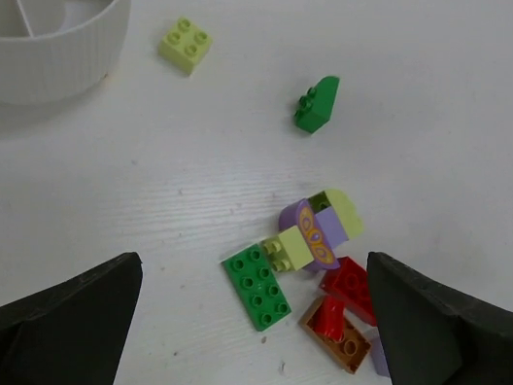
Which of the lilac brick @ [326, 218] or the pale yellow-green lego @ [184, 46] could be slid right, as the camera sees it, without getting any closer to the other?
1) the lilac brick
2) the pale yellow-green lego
1

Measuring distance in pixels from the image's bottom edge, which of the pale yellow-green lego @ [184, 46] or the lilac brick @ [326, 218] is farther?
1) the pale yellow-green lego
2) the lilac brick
1

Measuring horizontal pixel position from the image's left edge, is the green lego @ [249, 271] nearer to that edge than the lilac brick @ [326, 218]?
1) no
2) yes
2

